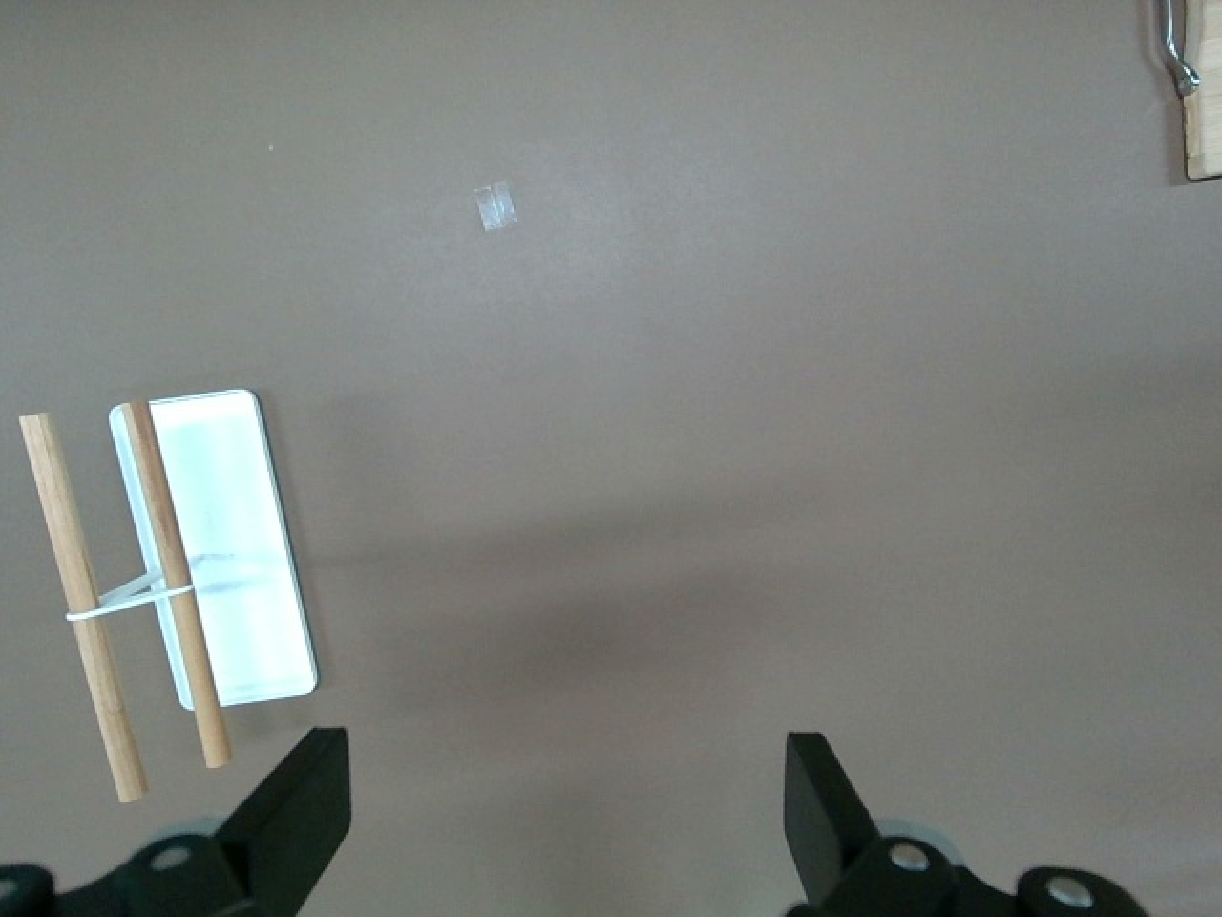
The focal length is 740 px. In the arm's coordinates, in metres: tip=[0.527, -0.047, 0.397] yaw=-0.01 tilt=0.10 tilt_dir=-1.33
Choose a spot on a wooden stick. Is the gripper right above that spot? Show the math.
Wooden stick: at (44, 449)
Where the gripper would land: (590, 453)
Gap right in the picture ≈ -0.306 m
Gap up in the picture ≈ 0.033 m
Picture right, in the arm's axes = (cos(yaw), sin(yaw)) = (cos(-0.01), sin(-0.01)) = (1.000, -0.010)
Picture up, in the arm's axes = (-sin(yaw), cos(yaw)) = (0.010, 1.000)
Move = gap right · picture right + gap up · picture up = -0.306 · (1.000, -0.010) + 0.033 · (0.010, 1.000) = (-0.306, 0.036) m
Target = tip + move = (0.527, -0.047) + (-0.306, 0.036) = (0.221, -0.011) m
Distance to move = √((-0.306)² + 0.036²) = 0.308 m
Lined up (within 0.02 m)? 0.308 ≥ 0.02, so no
